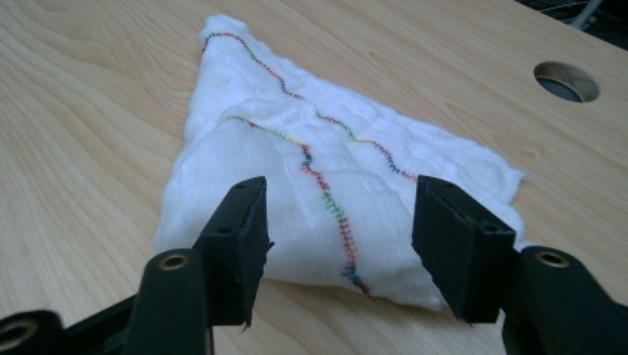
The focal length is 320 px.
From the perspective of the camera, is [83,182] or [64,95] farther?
[64,95]

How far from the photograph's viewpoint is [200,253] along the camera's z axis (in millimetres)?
68

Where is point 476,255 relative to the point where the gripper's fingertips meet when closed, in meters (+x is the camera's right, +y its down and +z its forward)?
(0.026, 0.010, -0.045)

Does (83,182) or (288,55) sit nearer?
(83,182)

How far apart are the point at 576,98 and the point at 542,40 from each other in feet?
0.201

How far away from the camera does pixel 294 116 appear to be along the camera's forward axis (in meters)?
0.200

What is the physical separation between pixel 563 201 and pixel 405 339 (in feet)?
0.432

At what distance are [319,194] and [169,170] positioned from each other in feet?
0.333

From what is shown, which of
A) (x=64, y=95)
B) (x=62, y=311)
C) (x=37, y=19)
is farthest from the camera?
(x=37, y=19)

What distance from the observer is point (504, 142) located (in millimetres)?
215

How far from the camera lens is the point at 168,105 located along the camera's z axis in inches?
8.52

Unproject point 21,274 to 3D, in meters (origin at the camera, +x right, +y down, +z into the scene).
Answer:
(-0.138, 0.046, 0.151)

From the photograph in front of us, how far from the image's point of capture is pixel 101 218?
16.9 centimetres

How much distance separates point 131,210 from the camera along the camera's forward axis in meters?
0.173

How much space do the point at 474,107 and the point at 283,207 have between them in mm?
176

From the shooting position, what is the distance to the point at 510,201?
188 mm

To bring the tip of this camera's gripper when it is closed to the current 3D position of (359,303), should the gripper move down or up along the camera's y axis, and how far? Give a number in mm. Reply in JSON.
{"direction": "down", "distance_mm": 54}

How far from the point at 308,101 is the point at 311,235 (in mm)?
117

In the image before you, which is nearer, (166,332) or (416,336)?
(166,332)

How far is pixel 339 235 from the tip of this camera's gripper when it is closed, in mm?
23

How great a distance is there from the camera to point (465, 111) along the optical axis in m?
0.230

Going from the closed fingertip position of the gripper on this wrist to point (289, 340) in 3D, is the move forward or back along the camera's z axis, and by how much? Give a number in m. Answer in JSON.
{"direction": "forward", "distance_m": 0.030}

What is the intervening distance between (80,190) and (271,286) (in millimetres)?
120

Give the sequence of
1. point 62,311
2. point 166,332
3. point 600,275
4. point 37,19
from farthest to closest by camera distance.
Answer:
point 37,19 → point 600,275 → point 62,311 → point 166,332

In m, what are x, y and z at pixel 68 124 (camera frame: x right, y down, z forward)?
(-0.155, -0.033, 0.202)

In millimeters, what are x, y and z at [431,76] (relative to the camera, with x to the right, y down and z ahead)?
(92, -79, 250)

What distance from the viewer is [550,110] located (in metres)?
0.236
